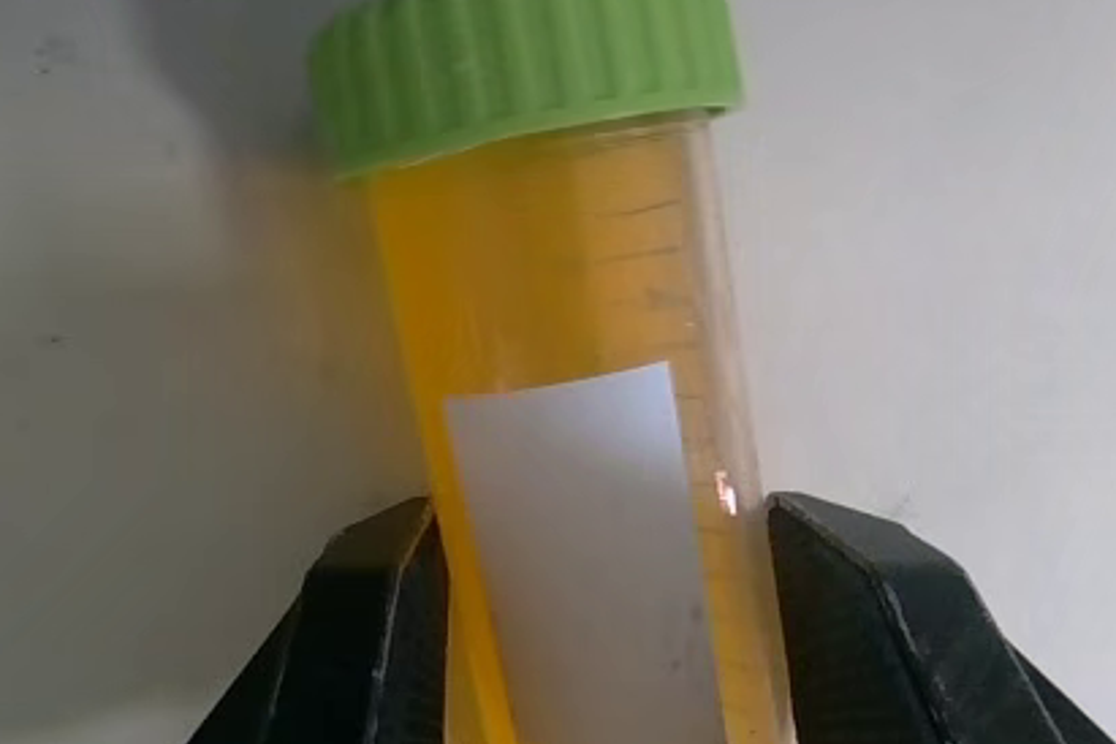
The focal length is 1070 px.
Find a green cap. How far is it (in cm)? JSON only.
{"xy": [606, 31], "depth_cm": 8.2}
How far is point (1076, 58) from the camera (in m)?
0.129
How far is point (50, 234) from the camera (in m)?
0.095
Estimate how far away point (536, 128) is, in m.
0.082
